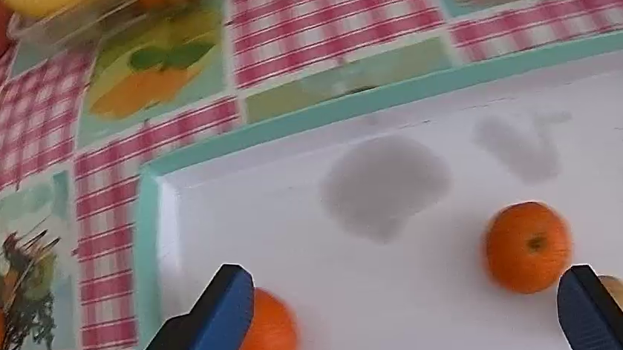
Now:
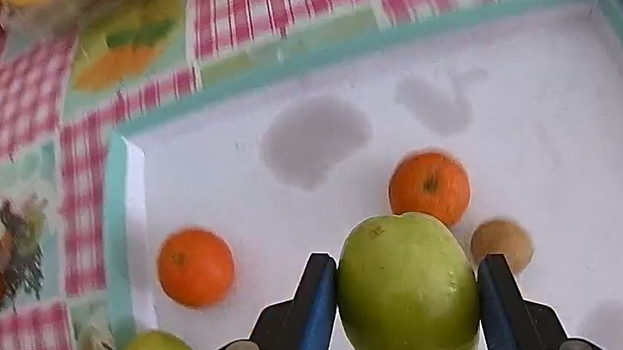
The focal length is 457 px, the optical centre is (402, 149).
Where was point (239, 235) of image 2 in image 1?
[299, 295]
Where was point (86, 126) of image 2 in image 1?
[106, 157]
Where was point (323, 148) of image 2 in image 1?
[396, 196]
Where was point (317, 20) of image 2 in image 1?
[379, 50]
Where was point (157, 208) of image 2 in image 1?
[195, 259]
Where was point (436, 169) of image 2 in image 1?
[542, 226]
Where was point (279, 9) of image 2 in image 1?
[333, 35]
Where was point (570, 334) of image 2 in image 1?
out of view
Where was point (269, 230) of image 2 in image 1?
[335, 289]
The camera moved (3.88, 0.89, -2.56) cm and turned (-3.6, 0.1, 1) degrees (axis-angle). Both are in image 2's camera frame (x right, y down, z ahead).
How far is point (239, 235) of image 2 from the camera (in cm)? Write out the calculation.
In image 1: (299, 295)
Lens distortion: too large to triangulate
Depth by eye: about 22.4 cm
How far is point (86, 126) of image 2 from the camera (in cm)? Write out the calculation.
In image 1: (106, 157)
Lens distortion: too large to triangulate
Depth by eye: about 26.4 cm
